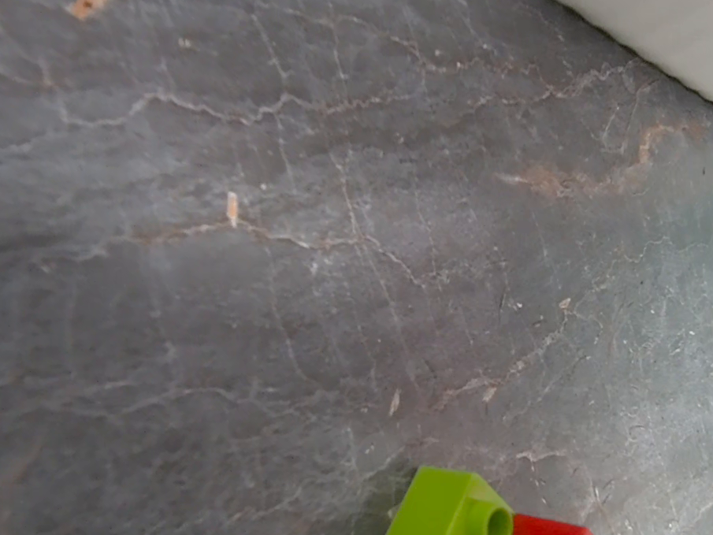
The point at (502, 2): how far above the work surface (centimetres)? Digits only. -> 0.0
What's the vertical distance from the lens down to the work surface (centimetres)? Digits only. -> 10.3
